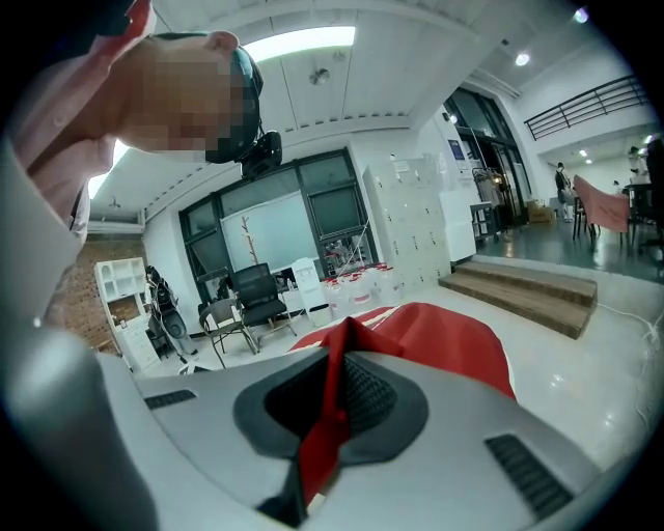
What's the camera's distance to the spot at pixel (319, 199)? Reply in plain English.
The distance from the camera to the spot at pixel (319, 199) is 2.53 m.

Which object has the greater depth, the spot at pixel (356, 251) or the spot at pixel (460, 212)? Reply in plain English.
Measured from the camera, the farther of the spot at pixel (356, 251) and the spot at pixel (460, 212) is the spot at pixel (356, 251).

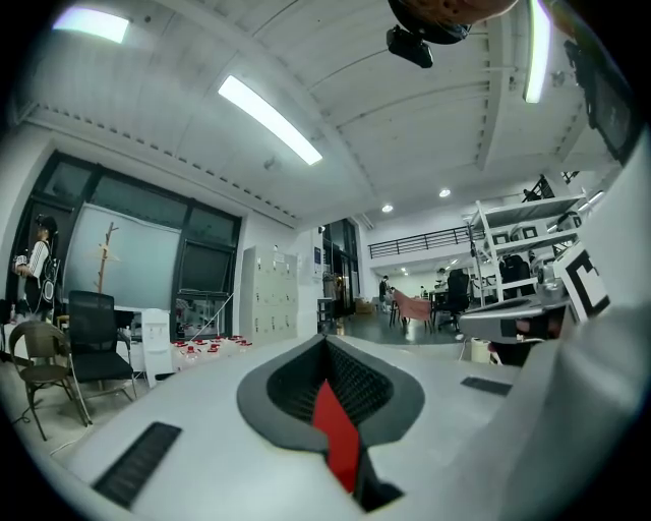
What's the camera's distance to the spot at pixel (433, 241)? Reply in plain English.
The distance from the camera to the spot at pixel (433, 241) is 5.79 m.

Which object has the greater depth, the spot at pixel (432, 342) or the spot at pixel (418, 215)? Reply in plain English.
Measured from the camera, the farther of the spot at pixel (432, 342) and the spot at pixel (418, 215) is the spot at pixel (418, 215).

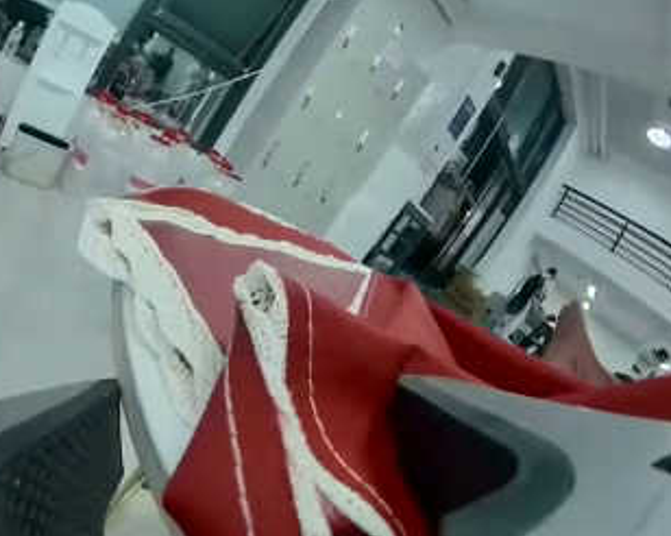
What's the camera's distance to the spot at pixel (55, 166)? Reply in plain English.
The distance from the camera to the spot at pixel (55, 166) is 1.09 m.

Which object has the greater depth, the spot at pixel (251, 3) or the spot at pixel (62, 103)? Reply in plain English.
Measured from the camera, the farther of the spot at pixel (251, 3) and the spot at pixel (62, 103) is the spot at pixel (251, 3).

